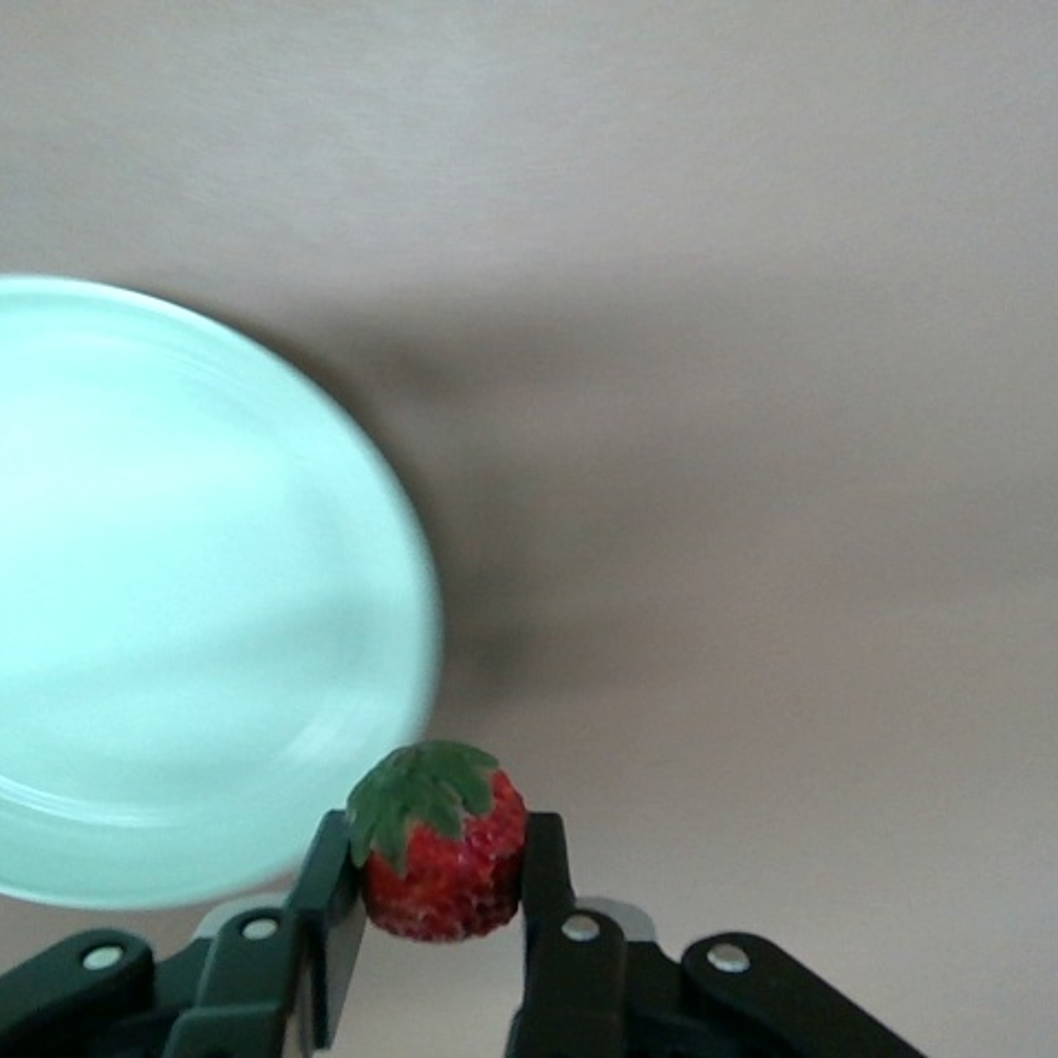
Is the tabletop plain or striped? Plain
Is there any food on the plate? No, the visible part of the plate is empty.
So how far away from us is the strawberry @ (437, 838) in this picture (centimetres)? 13.3 centimetres
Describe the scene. A black two-fingered gripper holds a red strawberry with a green leafy top. A pale mint-green plate, partly out of view, sits to the left on a plain greyish-beige surface. Soft shadows fall across the surface to the right of the plate.
